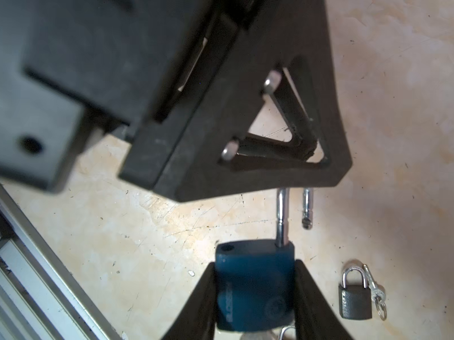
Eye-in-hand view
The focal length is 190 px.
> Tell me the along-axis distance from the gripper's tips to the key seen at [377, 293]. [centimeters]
About 6.6 cm
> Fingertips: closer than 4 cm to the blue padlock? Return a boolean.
True
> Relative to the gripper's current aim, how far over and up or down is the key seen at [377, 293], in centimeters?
Right by 14.1 cm and down by 12.5 cm
